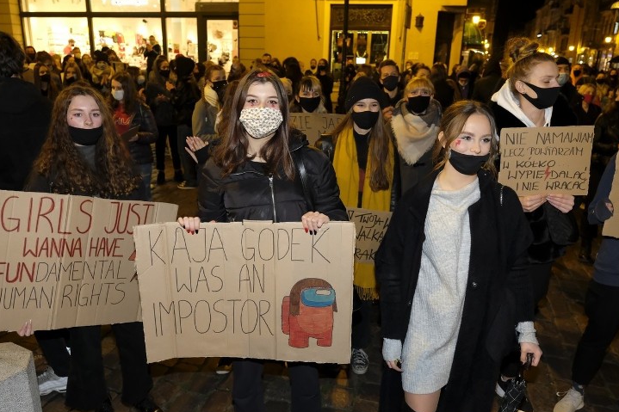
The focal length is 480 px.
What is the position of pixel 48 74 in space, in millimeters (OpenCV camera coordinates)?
(-5432, -2741, 9991)

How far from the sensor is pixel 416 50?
15.2 m

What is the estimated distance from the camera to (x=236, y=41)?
55.5 feet

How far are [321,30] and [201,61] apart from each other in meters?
4.66

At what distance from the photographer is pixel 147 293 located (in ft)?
8.09

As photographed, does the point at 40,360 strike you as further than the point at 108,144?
Yes

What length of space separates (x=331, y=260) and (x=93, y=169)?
1611 millimetres

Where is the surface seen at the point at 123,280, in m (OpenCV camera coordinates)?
(-1.11, 0.45, 2.85)

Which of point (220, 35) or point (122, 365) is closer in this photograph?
point (122, 365)

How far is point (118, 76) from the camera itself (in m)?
6.10

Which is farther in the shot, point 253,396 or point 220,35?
point 220,35

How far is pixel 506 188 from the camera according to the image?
2435 mm

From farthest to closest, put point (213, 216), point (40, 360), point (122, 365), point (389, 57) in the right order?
point (389, 57), point (40, 360), point (122, 365), point (213, 216)

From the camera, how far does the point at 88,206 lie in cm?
263

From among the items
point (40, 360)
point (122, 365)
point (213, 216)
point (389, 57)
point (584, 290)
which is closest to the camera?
point (213, 216)

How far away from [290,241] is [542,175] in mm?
1614

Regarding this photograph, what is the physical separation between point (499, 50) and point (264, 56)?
26.7ft

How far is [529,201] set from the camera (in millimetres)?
2939

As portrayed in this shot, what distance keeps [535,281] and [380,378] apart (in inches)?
56.2

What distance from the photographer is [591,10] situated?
182 ft

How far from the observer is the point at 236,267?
251 cm

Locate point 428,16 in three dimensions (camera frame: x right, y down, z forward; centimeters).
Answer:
(363, -579, 1485)

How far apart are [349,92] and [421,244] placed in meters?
1.91
